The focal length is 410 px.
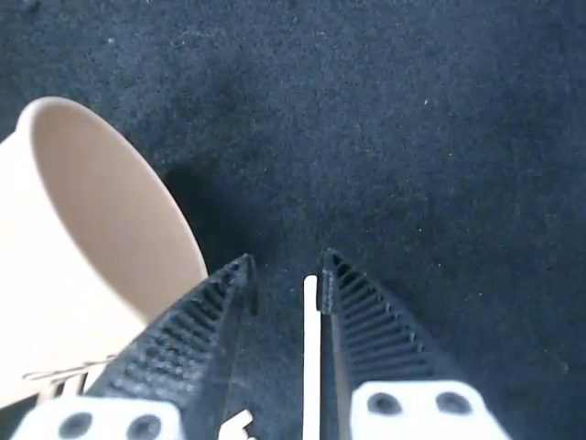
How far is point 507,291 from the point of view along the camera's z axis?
0.489 ft

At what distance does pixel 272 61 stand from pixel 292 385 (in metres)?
0.12

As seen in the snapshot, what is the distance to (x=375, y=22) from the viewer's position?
0.15 m

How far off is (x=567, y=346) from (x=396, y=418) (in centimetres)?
10.8

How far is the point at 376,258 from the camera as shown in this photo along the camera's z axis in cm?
15.3

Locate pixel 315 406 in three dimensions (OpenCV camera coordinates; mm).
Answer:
(10, 69, 150)

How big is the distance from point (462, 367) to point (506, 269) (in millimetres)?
38

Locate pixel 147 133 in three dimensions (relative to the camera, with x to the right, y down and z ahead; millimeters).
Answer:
(-54, -31, 160)

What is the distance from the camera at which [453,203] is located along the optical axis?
0.15 meters

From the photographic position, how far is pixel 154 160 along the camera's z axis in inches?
6.26

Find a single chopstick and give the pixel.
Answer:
(311, 357)

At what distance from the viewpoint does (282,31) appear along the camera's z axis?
15.7 cm

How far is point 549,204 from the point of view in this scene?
0.488ft

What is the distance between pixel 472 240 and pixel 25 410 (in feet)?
0.59

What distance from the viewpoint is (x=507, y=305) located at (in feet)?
0.49
